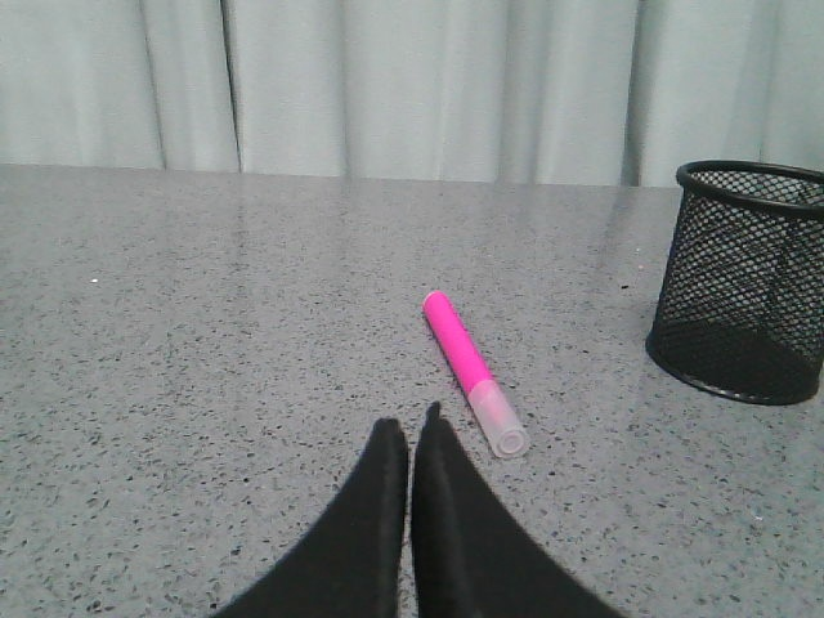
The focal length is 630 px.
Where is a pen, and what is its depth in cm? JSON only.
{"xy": [473, 368], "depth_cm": 28.9}
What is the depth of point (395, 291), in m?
0.395
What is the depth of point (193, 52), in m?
0.582
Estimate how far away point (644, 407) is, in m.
0.292
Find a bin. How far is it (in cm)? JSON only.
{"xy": [743, 278], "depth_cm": 28.6}
